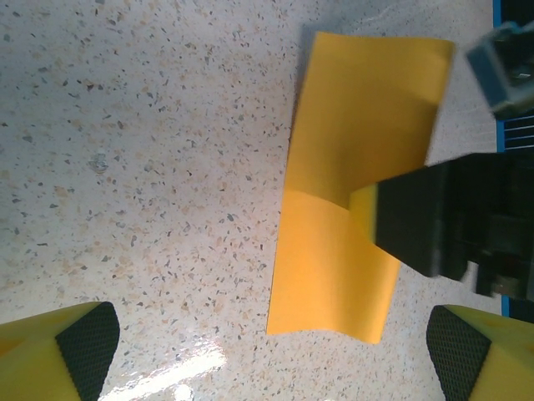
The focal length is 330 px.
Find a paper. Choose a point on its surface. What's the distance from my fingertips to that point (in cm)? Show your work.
Where the fingertips would meet: at (271, 319), depth ~ 9.3 cm
Paper: at (371, 96), depth ~ 21.0 cm
Forward = object depth - fingertip depth = 21.0 - 9.3 = 11.7 cm
Right of the fingertips ~ 6.7 cm
Down from the fingertips ~ -10.1 cm
Distance = sqrt(forward**2 + right**2 + down**2) = sqrt(11.7**2 + 6.7**2 + (-10.1)**2) = 16.8 cm
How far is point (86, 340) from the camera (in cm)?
7.9
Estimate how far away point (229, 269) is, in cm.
18.2
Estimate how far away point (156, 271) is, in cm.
15.4
